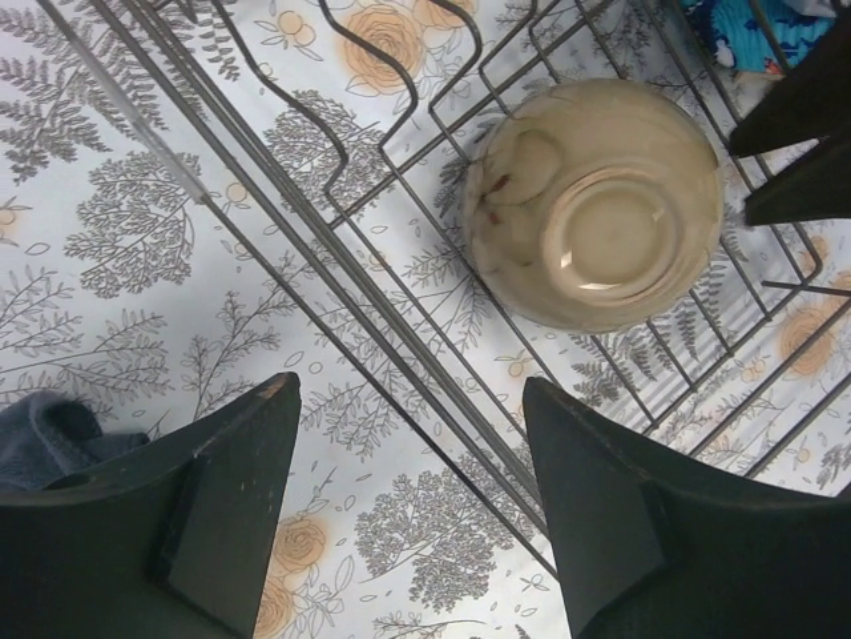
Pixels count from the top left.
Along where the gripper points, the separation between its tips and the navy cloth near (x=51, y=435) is 1.8 centimeters.
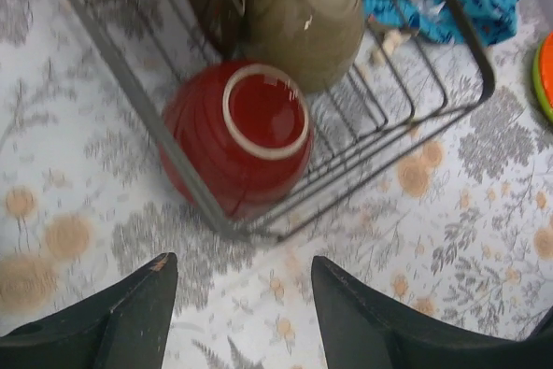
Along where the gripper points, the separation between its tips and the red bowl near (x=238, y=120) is 10.5 centimeters.
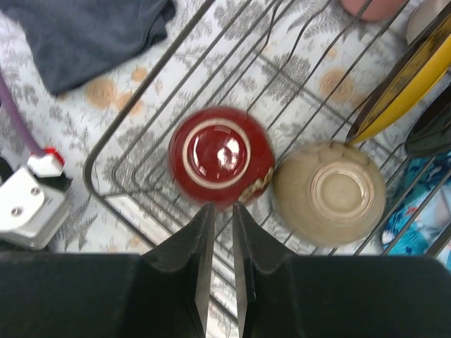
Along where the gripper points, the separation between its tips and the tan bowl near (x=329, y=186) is 6.2 centimeters.
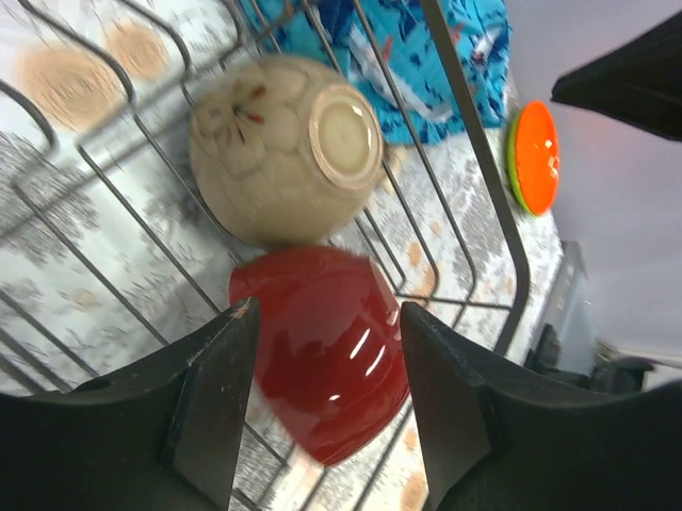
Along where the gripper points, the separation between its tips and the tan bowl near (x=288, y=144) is 7.6 centimeters.
